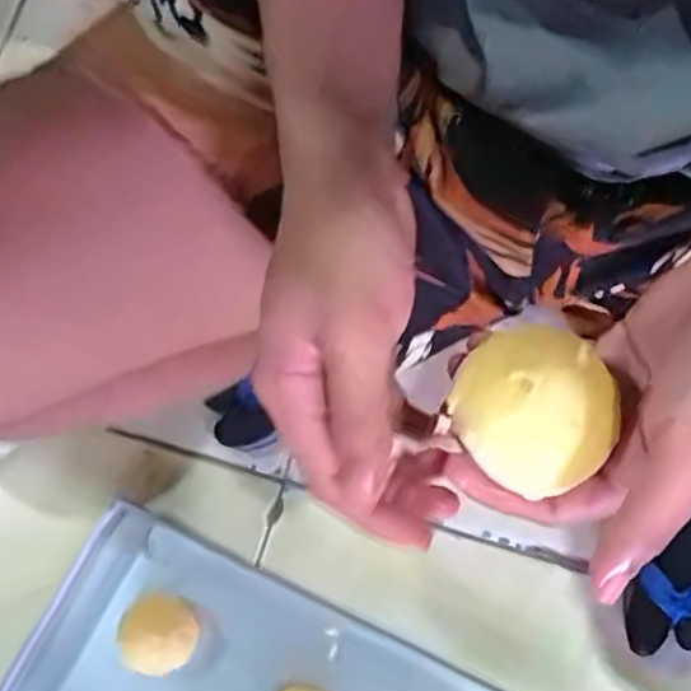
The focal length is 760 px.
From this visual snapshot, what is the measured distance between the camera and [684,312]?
247 millimetres

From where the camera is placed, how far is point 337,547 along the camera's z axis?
0.637 metres

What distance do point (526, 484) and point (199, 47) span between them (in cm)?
23.8

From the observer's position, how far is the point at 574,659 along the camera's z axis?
0.577 m

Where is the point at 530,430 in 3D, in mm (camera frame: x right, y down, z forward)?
(61, 28, 241)

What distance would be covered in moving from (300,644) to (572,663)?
0.225 metres

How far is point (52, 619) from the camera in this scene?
659 mm

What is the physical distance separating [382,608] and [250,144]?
40.6cm

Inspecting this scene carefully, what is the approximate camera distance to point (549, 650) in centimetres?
57.8

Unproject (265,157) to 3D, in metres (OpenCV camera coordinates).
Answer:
(-0.032, -0.080, 0.360)

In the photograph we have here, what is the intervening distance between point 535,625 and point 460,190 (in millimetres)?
378

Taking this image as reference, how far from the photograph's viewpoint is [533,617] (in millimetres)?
585

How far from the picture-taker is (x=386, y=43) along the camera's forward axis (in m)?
0.332

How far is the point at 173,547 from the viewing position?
25.96 inches

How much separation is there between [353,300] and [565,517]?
0.345ft

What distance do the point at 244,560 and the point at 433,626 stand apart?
0.170 metres

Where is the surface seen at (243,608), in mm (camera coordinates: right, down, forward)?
(-82, 224, 639)

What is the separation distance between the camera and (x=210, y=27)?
361 mm
